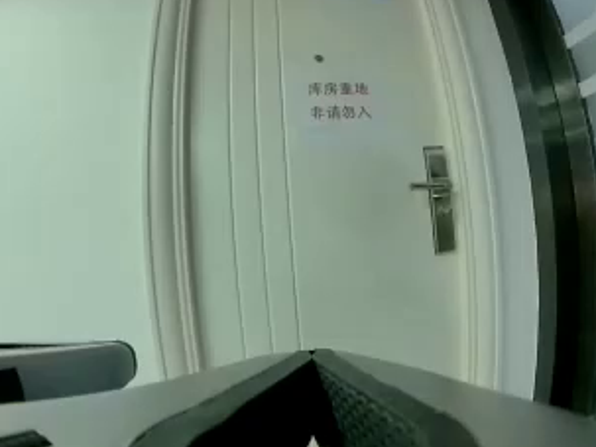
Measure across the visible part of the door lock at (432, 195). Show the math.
Actual span ≈ 33.6 cm
Edge pixels: (426, 146), (441, 253)
Span in the image = √((441 − 426)² + (253 − 146)²) = 108 px
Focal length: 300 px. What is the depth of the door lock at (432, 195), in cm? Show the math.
Distance = focal length × actual span ÷ span in the image = 300 × 33.6 ÷ 108 = 93.3 cm
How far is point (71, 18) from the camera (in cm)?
76.2
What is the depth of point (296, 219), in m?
0.84
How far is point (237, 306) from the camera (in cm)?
80.2
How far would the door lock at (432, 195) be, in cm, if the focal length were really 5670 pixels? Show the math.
Distance = focal length × actual span ÷ span in the image = 5670 × 33.6 ÷ 108 = 1764.0 cm
